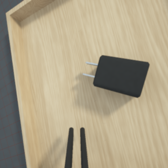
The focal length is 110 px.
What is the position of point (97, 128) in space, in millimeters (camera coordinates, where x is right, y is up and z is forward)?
(15, -49, 129)

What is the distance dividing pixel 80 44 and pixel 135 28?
6.1cm

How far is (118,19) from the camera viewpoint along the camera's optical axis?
0.414 feet

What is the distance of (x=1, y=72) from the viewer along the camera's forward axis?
0.19 meters

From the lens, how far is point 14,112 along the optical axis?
17.6 centimetres

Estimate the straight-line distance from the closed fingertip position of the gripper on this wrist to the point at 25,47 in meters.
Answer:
0.14

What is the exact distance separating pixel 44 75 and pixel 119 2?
124 millimetres

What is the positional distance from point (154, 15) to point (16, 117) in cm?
22.1

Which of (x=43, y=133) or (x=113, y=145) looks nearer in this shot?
(x=113, y=145)

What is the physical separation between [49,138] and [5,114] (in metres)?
0.10

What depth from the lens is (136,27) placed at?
0.12 m

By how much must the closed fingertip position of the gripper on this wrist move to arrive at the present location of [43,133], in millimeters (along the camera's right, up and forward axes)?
(-48, -18, 31)

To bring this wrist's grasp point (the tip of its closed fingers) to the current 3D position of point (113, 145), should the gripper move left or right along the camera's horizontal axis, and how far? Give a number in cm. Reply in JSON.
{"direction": "right", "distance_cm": 3.9}

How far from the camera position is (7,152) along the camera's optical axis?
0.585 feet

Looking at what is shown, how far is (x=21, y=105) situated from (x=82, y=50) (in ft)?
0.35

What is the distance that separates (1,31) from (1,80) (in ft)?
0.30

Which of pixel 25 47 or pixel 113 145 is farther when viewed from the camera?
pixel 25 47

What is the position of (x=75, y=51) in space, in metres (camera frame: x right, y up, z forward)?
(-0.011, 0.040, 0.141)

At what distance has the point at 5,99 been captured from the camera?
184 millimetres

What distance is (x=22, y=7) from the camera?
0.494ft

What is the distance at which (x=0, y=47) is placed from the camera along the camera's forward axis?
193 mm

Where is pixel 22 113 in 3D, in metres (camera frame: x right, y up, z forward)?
(-0.080, -0.039, 0.142)

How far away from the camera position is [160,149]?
11.0 centimetres
